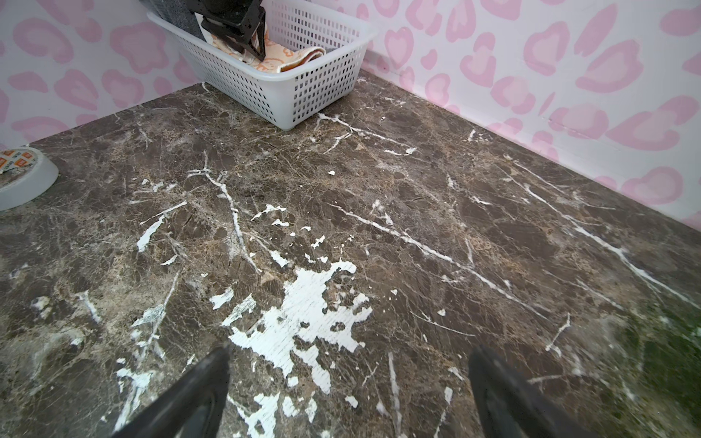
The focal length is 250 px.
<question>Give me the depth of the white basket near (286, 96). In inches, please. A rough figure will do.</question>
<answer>14 inches, roughly.</answer>
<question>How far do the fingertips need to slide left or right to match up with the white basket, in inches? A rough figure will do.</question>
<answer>My estimate is 3 inches to the left.</answer>
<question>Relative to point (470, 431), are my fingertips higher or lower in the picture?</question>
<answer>In the picture, the fingertips appear higher than point (470, 431).</answer>
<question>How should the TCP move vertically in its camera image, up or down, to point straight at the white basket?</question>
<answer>Needs to go up.</answer>
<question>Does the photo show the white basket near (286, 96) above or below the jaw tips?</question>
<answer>The white basket near (286, 96) appears above the jaw tips in the photo.</answer>
